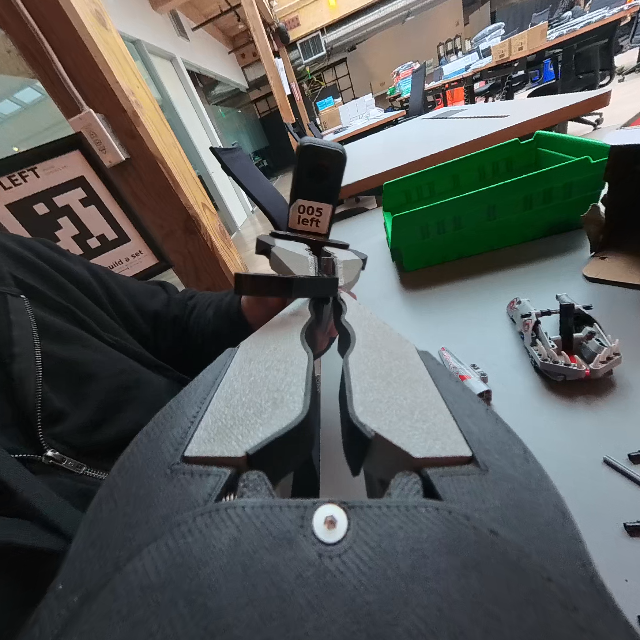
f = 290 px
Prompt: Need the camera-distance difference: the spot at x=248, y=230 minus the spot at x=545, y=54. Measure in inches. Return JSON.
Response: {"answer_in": 79.7}

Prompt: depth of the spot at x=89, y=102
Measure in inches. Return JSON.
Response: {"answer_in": 29.9}

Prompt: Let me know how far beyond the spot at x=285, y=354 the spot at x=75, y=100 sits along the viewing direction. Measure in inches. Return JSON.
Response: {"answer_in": 25.6}

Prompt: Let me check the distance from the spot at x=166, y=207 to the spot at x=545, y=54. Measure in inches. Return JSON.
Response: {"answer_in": 139.8}

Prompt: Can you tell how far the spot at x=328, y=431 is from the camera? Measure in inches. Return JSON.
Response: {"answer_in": 11.7}

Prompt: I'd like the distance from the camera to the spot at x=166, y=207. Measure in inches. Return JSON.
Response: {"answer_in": 35.3}

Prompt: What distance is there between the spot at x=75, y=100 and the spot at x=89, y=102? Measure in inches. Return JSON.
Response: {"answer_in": 1.1}

